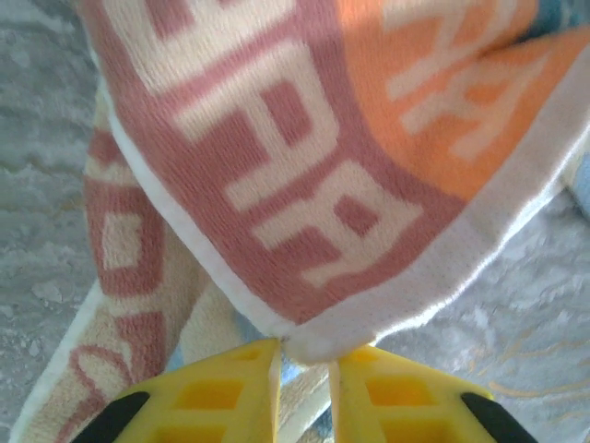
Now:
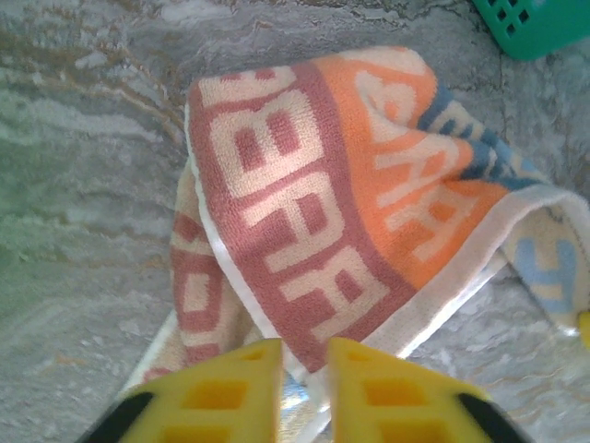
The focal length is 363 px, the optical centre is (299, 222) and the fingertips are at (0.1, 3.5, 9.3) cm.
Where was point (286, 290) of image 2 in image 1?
[262, 234]
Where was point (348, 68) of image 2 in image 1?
out of view
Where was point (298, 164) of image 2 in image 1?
[254, 27]
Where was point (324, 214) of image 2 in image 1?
[306, 113]
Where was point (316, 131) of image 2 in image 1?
out of view
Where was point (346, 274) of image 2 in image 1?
[350, 200]
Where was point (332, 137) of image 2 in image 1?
out of view
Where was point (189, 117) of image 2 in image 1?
out of view
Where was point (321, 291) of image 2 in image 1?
[314, 229]
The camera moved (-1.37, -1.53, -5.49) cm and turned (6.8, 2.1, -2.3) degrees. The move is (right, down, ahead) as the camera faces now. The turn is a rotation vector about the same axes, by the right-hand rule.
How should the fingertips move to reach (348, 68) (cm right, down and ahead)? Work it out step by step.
Match in image 1: out of view, so can't triangulate
Depth ≈ 14.8 cm
Right of the camera = (x - centre x) * depth / focal length = (348 - 299) * 14.8 / 363 = 2.0 cm
Down from the camera = (y - centre y) * depth / focal length = (68 - 222) * 14.8 / 363 = -6.3 cm
Offset = (right, down, depth) - fingertips = (2.0, -6.3, 14.8) - (0.1, 3.5, 9.3) = (1.9, -9.8, 5.5) cm
Between the fingers? no
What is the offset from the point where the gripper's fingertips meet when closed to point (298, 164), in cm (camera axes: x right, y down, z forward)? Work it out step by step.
Match in image 1: (254, 27)
Lens distortion: small
Without the rotation = (254, 27) rotated by (-6.8, -2.1, 2.3) degrees = (250, 77)
Disparity in y = 77 - 164 = -87 px
Pixels from centre = 77 - 222 = -145 px
Depth = (focal length * move down - pixels from centre * move ahead) / disparity = (363 * (-1.53) - (-145) * (-5.49)) / (-87) = (-555.39 - 796.05) / (-87) = -1351.44 / (-87) = 15.5 cm
Right of the camera = (x - centre x) * depth / focal length = (298 - 299) * 15.5 / 363 = 0.0 cm
Down from the camera = (y - centre y) * depth / focal length = (164 - 222) * 15.5 / 363 = -2.5 cm
Offset = (right, down, depth) - fingertips = (0.0, -2.5, 15.5) - (0.1, 3.5, 9.3) = (-0.1, -6.0, 6.2) cm
Between the fingers? no
